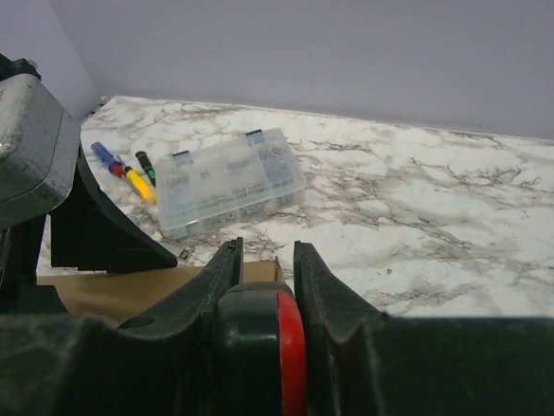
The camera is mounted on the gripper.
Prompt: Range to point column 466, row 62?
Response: about 518 mm

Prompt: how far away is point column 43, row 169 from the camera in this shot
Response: about 105 mm

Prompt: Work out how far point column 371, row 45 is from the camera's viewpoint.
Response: about 552 mm

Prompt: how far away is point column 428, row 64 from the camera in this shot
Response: about 541 mm

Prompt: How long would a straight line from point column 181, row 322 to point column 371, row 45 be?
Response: about 572 mm

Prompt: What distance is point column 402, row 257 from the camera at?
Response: about 445 mm

